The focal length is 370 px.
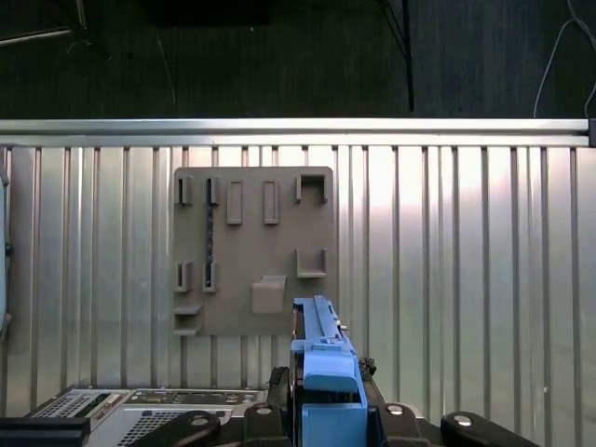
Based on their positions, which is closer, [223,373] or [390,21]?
[223,373]

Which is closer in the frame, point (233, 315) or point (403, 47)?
point (233, 315)

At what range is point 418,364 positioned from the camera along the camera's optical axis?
479 mm

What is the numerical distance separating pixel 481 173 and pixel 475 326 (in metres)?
0.201

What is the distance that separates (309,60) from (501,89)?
679 mm

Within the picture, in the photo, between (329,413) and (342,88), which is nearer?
(329,413)

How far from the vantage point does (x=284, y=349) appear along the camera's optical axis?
1.566 feet

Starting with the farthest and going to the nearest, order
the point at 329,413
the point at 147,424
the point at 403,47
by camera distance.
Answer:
the point at 403,47, the point at 147,424, the point at 329,413

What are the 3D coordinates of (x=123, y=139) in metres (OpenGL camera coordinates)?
(-0.230, 0.117, -0.482)

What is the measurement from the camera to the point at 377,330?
48.0 cm

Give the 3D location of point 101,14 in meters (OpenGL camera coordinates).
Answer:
(-0.708, 0.768, -1.310)

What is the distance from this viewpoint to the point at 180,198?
455mm

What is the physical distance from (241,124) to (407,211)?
0.806ft

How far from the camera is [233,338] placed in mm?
476

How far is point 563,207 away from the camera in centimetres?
48.1

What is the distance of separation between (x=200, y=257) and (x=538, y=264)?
17.35 inches

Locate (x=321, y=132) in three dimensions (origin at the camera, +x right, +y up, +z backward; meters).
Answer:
(0.031, 0.125, -0.486)

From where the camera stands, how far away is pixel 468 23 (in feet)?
4.223

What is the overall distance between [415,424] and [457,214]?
0.425 metres

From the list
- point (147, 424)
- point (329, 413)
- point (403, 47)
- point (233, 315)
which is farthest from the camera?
point (403, 47)

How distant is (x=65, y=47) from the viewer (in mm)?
1304

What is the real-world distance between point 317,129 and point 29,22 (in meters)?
1.414

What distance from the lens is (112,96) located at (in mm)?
1298
